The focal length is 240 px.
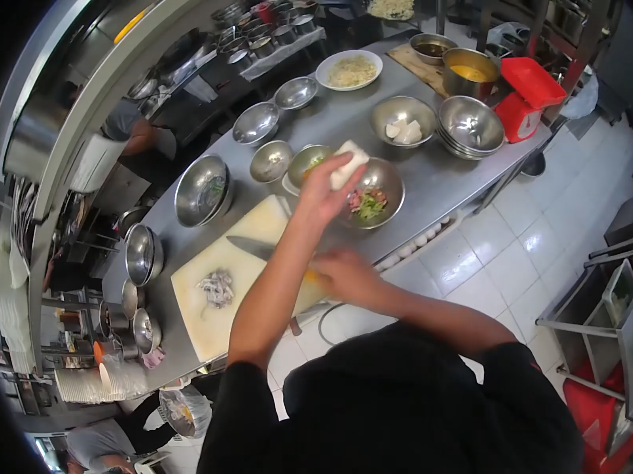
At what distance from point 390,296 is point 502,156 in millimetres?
529

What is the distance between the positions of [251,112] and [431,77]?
0.58 metres

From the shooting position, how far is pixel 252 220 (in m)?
0.64

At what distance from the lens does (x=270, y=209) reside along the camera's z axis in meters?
0.63

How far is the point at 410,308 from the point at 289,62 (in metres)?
2.04

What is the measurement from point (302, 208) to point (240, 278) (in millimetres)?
342

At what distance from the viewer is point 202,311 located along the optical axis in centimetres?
61.4

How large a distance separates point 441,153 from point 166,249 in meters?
0.93

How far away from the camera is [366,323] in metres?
1.14

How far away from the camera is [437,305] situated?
1.032 ft

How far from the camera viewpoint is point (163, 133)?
3.246 feet

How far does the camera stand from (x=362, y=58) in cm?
61.8

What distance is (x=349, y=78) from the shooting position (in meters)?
0.62

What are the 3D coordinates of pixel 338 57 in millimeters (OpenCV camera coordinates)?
(59, -608, 651)

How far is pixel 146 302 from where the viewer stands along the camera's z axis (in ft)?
2.38

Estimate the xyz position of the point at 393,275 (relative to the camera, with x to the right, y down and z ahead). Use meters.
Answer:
(0.443, 0.223, 1.342)

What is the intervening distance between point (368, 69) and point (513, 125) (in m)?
0.47

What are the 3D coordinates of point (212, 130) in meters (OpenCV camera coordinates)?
(-0.899, -0.901, 1.786)
